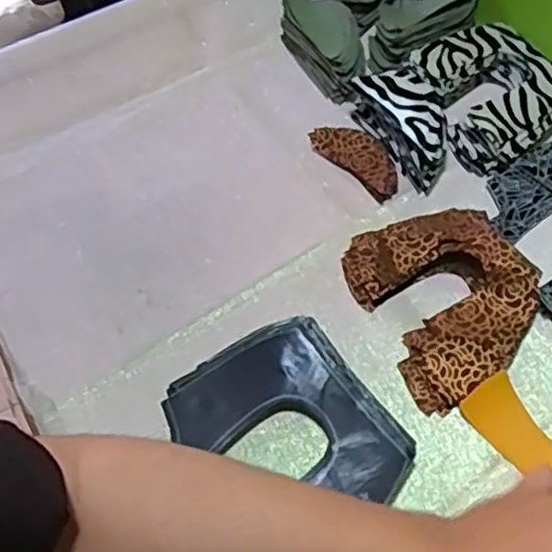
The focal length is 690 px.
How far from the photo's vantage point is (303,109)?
29.87 inches

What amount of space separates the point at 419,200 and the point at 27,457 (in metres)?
0.454

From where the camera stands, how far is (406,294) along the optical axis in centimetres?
64.1

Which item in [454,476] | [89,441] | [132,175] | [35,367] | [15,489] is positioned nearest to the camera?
[15,489]

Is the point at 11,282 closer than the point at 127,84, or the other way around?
the point at 11,282

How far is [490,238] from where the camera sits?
1.961 ft

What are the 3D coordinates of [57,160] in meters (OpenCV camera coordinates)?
(-0.230, -0.127, 0.785)

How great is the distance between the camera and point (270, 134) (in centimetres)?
75.5

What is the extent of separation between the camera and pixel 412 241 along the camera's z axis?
2.052ft

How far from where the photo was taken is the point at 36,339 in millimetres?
673

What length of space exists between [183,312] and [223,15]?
398 millimetres

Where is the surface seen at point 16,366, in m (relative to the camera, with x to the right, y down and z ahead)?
(-0.221, 0.076, 0.659)

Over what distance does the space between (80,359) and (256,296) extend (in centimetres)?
16.1

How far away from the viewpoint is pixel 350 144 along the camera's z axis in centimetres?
71.2

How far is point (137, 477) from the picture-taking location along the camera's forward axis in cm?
36.7

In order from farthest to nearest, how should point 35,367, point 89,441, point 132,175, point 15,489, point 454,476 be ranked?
point 132,175
point 35,367
point 454,476
point 89,441
point 15,489

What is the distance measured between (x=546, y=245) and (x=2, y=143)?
58.3 centimetres

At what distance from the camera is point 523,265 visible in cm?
58.4

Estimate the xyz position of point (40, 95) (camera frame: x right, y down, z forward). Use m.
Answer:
(-0.261, -0.207, 0.818)

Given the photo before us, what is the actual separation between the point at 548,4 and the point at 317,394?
470 mm

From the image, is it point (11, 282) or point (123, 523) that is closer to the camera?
point (123, 523)

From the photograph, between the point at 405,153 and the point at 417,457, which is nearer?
the point at 417,457

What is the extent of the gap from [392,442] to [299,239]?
0.227 metres
